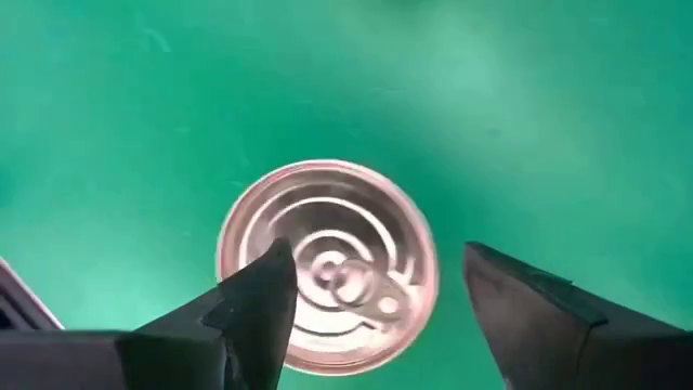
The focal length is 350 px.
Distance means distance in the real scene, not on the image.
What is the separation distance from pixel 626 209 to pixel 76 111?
0.912 feet

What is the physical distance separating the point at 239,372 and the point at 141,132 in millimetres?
162

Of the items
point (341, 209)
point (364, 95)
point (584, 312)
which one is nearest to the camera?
point (584, 312)

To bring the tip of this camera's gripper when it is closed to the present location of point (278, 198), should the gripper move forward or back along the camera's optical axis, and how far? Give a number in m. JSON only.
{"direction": "forward", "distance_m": 0.026}

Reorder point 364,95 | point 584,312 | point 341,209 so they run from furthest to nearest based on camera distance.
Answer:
point 364,95
point 341,209
point 584,312

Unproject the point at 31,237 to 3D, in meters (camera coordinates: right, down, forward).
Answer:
(-0.183, 0.024, 0.200)

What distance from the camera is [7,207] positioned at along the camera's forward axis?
199 mm

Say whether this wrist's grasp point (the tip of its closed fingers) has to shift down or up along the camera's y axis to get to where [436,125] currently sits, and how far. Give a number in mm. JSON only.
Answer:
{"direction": "up", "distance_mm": 51}

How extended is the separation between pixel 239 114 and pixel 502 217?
5.37 inches

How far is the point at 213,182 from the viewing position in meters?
0.181

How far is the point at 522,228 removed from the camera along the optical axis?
16.2 centimetres

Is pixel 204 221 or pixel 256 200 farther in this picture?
pixel 204 221

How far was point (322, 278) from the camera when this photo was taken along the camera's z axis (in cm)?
13.6

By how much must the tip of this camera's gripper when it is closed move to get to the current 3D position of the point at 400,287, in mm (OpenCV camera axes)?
(8, 16, 25)

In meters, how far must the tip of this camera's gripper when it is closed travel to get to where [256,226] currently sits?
0.055

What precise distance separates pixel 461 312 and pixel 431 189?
6.3 cm

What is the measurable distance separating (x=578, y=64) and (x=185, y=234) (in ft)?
0.676

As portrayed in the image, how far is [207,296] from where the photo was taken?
0.070 meters

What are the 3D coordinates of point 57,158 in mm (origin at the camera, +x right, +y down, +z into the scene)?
(-161, -21, 192)

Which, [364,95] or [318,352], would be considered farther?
[364,95]

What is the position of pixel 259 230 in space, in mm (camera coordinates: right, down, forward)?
(-35, 13, 137)

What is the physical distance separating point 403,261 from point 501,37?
10.8cm

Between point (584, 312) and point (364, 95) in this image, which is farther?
point (364, 95)

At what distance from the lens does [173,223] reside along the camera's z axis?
0.187m

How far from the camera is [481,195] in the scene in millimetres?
163

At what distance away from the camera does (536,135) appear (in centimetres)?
15.8

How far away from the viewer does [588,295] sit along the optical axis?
0.231ft
